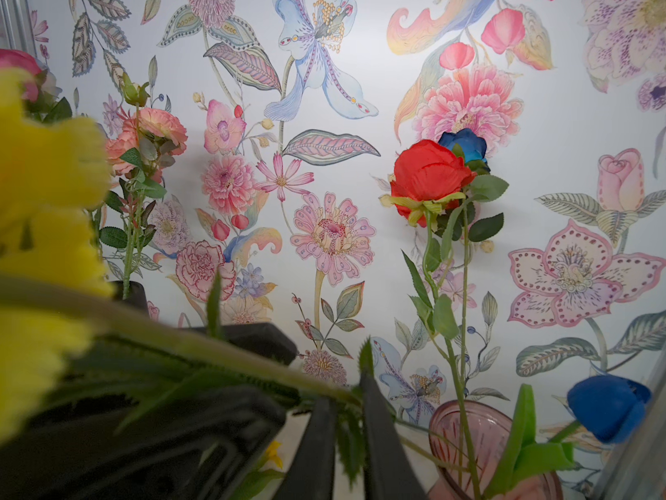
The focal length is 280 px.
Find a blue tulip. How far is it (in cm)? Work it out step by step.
Pixel: (609, 400)
Opposite edges: (586, 427), (630, 380)
Span in pixels = sqrt((630 - 586)^2 + (427 - 380)^2) = 64 px
Physical span: about 4.1 cm
Depth = focal length * physical span / span in pixels = 280 * 4.1 / 64 = 17.9 cm
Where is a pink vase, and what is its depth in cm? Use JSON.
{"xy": [489, 424], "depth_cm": 26.1}
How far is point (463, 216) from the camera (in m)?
0.31
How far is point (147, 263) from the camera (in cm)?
63.8
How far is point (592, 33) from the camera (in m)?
0.32
